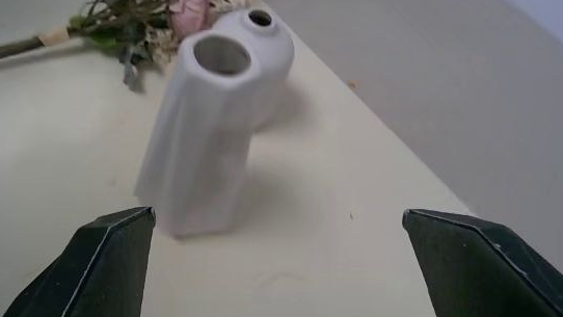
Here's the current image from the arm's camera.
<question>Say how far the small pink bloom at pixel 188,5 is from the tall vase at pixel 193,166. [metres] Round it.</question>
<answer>0.19m.</answer>
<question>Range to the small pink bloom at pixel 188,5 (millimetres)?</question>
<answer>362mm.</answer>
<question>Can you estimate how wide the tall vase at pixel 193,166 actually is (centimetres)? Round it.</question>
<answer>6cm.</answer>
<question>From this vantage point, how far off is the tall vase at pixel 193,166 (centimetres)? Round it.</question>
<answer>25cm.</answer>
